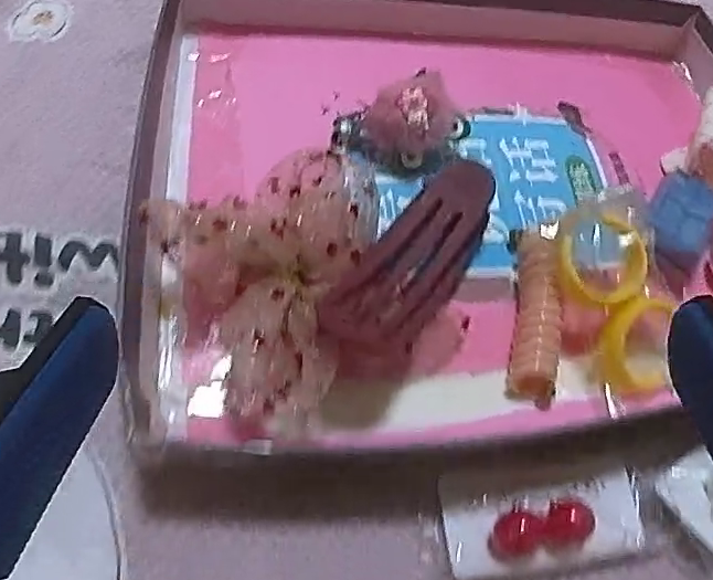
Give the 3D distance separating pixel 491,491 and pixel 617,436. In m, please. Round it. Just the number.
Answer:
0.05
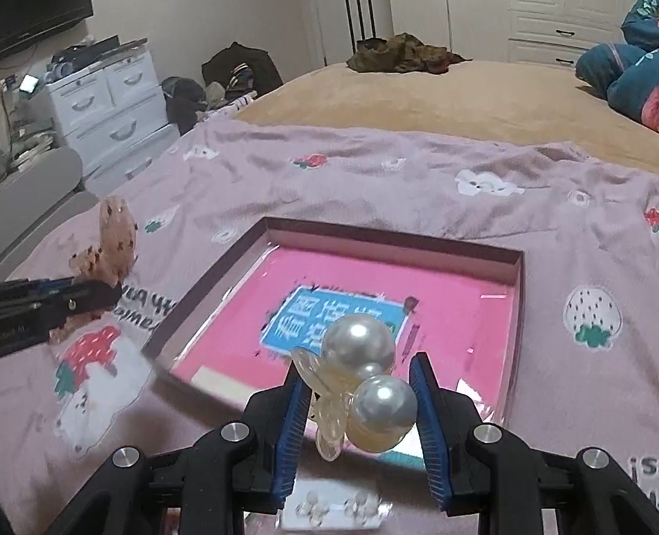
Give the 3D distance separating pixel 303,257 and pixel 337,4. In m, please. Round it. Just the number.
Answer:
3.27
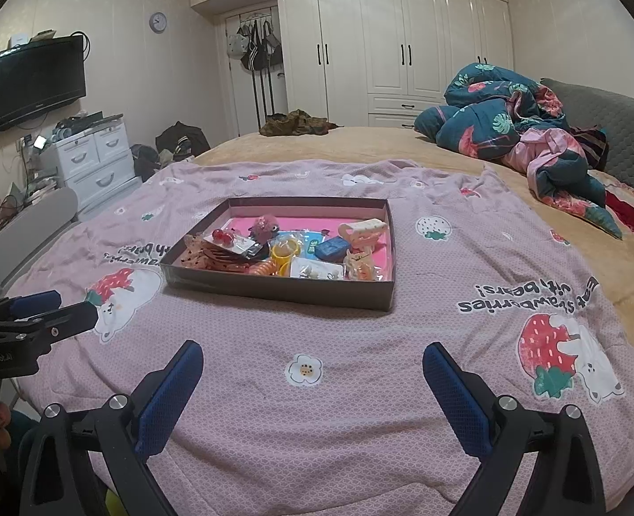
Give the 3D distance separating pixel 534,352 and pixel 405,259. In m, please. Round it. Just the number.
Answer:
0.21
